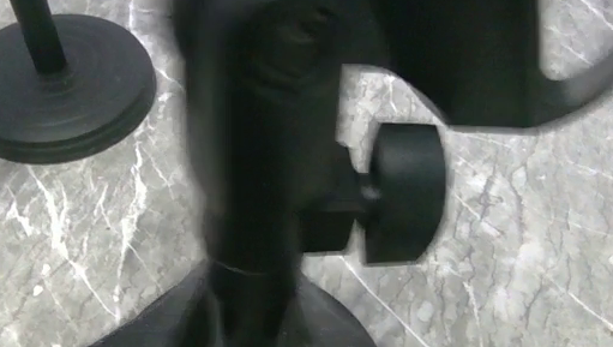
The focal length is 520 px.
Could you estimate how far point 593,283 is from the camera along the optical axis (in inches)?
10.08

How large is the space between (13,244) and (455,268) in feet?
0.69

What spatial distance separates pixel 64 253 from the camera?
23.4 centimetres

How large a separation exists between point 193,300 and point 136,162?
177 millimetres

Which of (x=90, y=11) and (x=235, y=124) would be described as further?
(x=90, y=11)

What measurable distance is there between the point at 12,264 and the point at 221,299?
0.16 meters

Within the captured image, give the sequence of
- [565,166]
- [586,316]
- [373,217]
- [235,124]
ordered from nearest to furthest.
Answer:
[235,124], [373,217], [586,316], [565,166]

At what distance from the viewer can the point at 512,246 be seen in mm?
265

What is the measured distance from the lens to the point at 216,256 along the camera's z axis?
107 millimetres

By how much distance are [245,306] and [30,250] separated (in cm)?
16.5

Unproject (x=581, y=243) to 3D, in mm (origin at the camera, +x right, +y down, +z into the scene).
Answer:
(140, 36, 271)

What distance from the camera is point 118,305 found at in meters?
0.22

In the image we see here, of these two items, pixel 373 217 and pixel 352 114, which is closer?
pixel 373 217

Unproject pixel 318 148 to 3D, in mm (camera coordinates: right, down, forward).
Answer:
(2, -4, 91)

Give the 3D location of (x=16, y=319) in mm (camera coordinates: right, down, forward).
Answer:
(-127, 64, 212)

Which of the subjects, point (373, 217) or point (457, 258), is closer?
point (373, 217)

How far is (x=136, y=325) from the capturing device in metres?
0.09

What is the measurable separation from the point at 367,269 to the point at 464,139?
0.353 ft

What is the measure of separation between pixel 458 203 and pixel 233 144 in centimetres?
21.4

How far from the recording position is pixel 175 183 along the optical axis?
266 millimetres

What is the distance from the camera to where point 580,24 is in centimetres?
38.9

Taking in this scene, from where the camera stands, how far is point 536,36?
82mm

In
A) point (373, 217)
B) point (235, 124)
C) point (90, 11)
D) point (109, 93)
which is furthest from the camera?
point (90, 11)
